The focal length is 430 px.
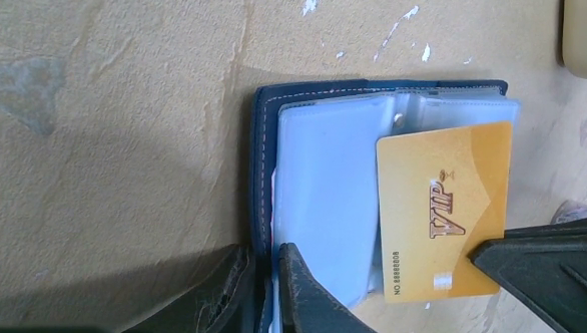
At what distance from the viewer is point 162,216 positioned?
12.5 cm

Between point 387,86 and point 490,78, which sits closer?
point 387,86

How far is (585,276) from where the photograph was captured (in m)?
0.184

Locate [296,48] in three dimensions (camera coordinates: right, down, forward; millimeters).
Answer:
(1, -38, 139)

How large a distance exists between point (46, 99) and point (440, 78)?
16.2 centimetres

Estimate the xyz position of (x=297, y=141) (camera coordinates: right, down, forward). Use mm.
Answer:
(1, -8, 140)

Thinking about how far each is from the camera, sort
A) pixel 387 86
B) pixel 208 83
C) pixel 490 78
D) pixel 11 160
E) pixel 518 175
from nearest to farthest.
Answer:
pixel 11 160, pixel 208 83, pixel 387 86, pixel 490 78, pixel 518 175

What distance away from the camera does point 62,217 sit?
0.106m

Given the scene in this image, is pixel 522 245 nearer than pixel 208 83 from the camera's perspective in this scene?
No

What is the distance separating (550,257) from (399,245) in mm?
65

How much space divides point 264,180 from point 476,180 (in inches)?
3.75

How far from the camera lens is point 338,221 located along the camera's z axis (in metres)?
0.168

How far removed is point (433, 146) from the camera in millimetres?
174

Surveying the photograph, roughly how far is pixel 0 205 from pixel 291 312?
0.232ft

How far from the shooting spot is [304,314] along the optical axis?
0.275 ft

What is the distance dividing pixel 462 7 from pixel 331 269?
0.422ft

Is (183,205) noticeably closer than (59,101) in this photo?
No

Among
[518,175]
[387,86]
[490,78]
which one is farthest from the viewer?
[518,175]

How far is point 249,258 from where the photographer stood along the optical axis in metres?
0.138

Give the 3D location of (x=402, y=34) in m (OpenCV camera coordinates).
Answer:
(0.043, -0.052, 0.172)

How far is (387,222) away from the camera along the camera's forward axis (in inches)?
7.25

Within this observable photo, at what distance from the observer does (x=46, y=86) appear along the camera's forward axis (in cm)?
9.6
